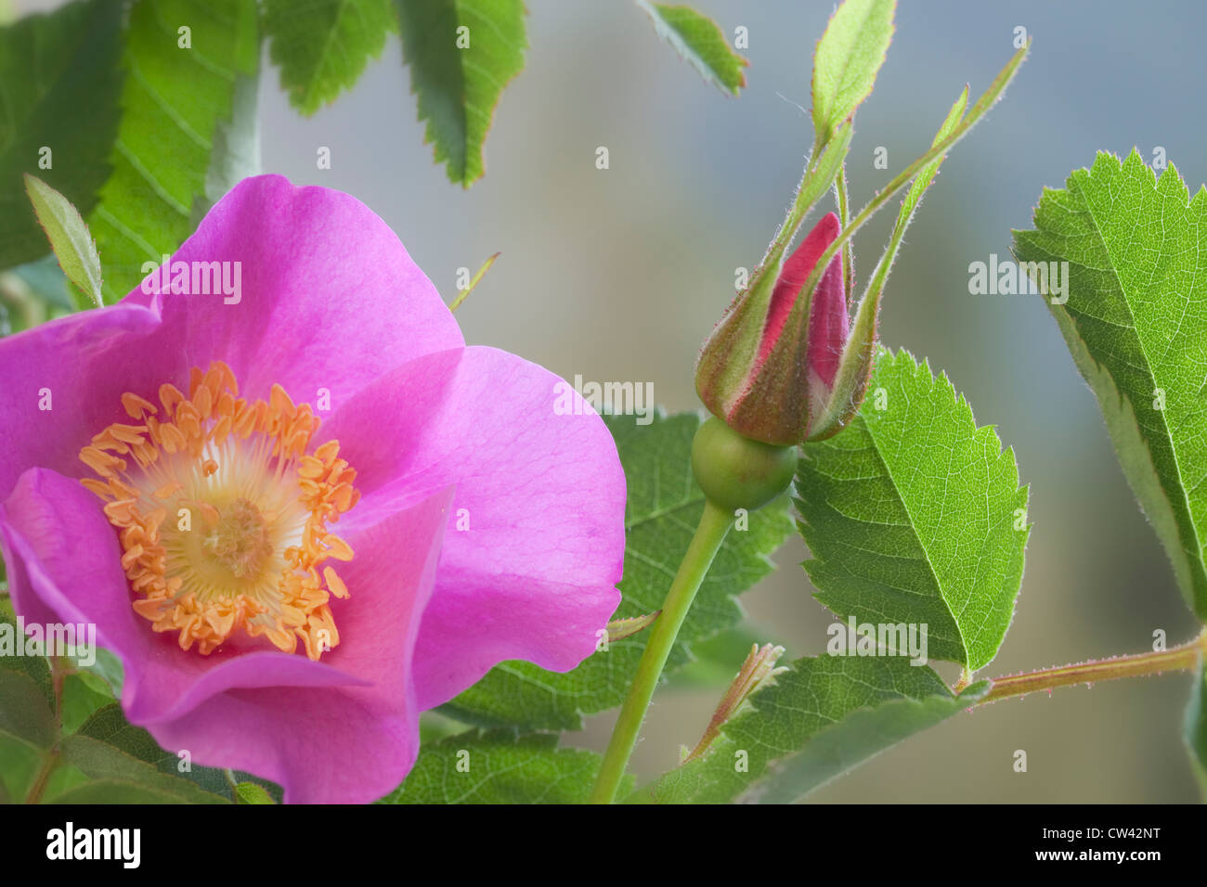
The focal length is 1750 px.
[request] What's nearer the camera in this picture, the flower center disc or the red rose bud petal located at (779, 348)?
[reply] red rose bud petal
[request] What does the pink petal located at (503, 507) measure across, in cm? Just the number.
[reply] 2
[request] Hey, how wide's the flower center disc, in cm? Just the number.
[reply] 2
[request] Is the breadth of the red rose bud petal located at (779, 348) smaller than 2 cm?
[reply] Yep
